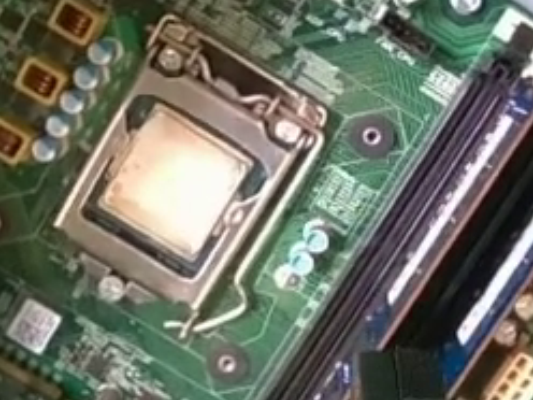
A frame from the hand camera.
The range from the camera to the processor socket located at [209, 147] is 22.2 cm.
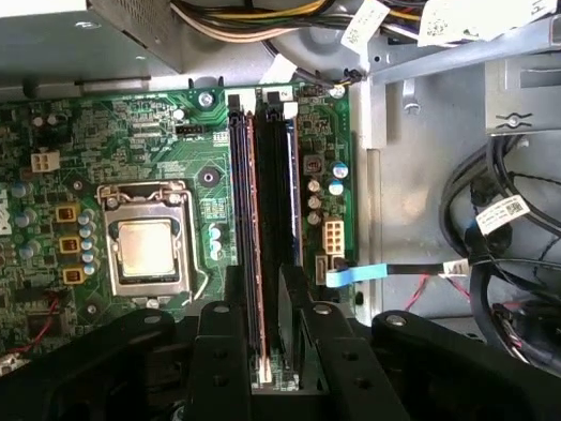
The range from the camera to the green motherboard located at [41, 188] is 24.2 cm.
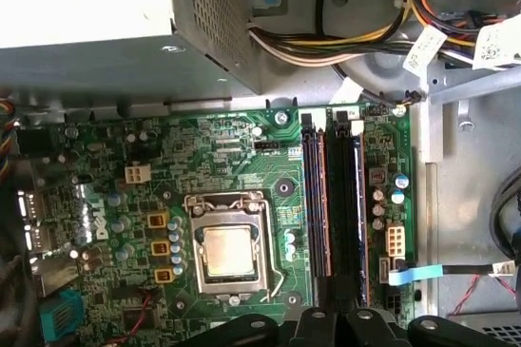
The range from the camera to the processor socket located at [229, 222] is 23.6 cm.
